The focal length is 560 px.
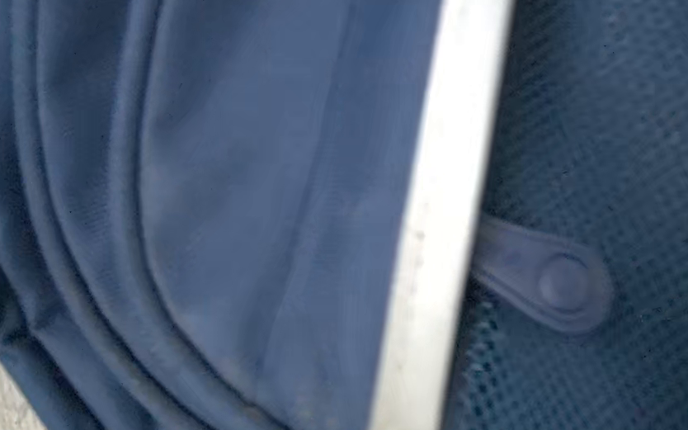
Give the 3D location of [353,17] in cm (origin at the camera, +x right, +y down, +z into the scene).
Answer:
(0.1, -2.6, 8.1)

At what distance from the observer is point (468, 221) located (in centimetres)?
7.4

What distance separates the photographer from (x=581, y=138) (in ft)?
0.25

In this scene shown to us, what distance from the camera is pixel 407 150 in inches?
2.92

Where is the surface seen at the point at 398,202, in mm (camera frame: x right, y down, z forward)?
(7, -1, 75)

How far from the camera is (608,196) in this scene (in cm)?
7.6

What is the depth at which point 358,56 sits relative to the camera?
80 millimetres

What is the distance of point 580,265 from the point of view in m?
0.08

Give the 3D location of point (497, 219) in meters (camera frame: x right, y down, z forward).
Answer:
(0.021, 0.001, 0.075)

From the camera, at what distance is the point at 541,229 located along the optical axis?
76mm

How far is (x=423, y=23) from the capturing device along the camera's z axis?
0.07 meters

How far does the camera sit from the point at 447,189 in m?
0.07
